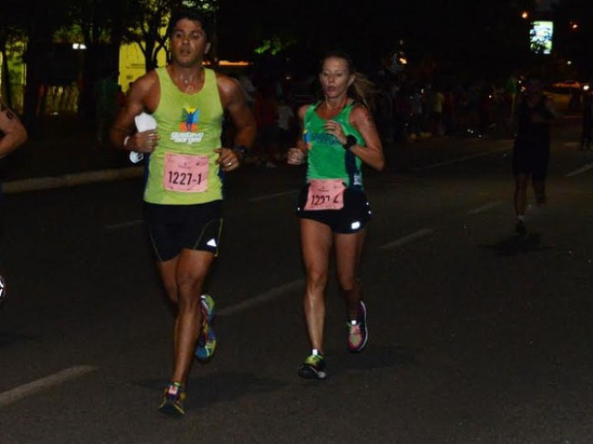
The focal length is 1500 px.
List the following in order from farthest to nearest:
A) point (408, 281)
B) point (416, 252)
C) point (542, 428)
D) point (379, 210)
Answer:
point (379, 210) > point (416, 252) > point (408, 281) > point (542, 428)

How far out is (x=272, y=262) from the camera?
13.6 metres

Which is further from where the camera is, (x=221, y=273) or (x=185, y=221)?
(x=221, y=273)

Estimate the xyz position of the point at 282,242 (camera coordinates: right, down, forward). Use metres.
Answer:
(-0.14, 0.21, 15.26)

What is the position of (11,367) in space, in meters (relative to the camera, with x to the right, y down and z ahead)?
(-1.58, 0.81, 8.28)

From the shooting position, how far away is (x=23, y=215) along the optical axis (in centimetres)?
1784

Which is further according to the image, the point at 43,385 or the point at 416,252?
the point at 416,252

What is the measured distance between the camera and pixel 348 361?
878cm

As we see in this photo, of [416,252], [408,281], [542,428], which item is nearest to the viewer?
[542,428]

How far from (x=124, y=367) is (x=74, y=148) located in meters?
22.7

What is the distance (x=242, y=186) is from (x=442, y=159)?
36.4ft

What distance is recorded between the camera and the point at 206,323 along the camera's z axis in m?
8.07

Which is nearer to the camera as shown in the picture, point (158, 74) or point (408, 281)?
point (158, 74)

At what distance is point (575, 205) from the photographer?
21296 millimetres

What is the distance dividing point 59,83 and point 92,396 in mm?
51734

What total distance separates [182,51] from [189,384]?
1840mm

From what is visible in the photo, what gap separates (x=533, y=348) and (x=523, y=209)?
25.0 feet

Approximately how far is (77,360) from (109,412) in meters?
1.45

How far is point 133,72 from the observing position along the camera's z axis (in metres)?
65.3

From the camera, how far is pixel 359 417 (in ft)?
23.6

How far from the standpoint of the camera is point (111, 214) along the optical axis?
18281 mm

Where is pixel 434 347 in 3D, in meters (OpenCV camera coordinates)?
(0.85, 0.78, 9.28)

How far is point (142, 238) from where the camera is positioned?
15.4 metres
